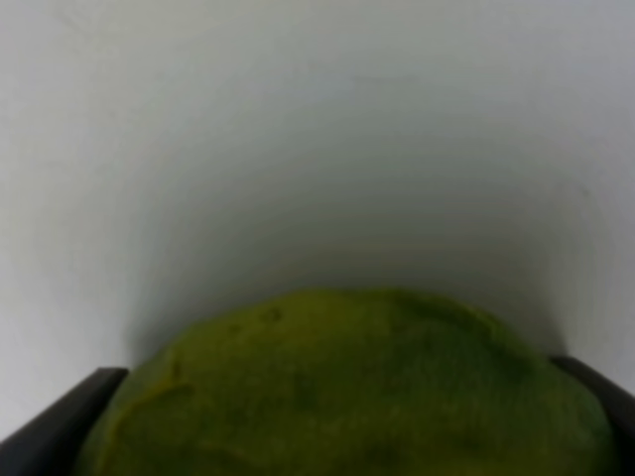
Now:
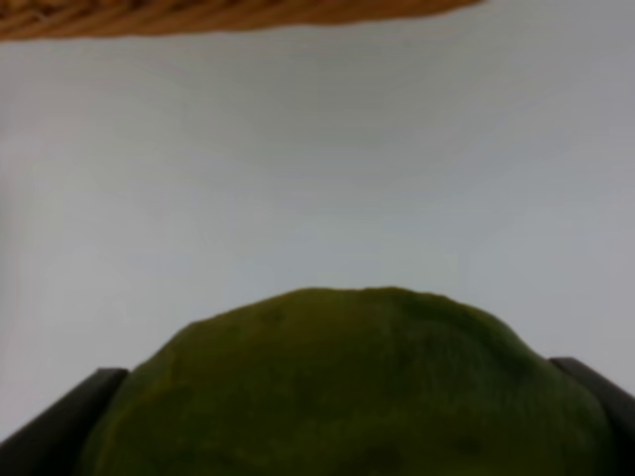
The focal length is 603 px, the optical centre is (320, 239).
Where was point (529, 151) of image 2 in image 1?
out of view
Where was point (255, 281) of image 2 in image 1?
[135, 317]
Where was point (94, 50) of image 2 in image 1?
out of view
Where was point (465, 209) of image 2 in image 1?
[590, 145]
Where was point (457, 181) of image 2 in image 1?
[573, 79]
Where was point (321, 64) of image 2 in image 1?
out of view
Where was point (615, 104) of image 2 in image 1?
out of view
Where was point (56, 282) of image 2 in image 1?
out of view
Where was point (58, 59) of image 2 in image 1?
out of view
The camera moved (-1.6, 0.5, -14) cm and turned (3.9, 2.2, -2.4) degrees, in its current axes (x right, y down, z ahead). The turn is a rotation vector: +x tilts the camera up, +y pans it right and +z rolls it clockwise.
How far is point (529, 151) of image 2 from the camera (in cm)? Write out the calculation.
Match in image 1: out of view, so can't triangulate
Depth: about 24.6 cm
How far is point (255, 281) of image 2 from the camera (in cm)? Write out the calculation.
Match in image 1: (135, 317)
Lens distortion: small
Corrected for the turn = (135, 317) rotated by (-3.9, -2.2, 2.4) degrees = (103, 352)
Shift in x = 103 - 255 = -152 px
Pixels from centre = 103 - 320 = -217 px
Depth = (focal length * move right - pixels from centre * move ahead) / shift = (603 * (-1.6) - (-217) * (-14)) / (-152) = (-964.8 - 3038) / (-152) = -4002.8 / (-152) = 26.3 cm
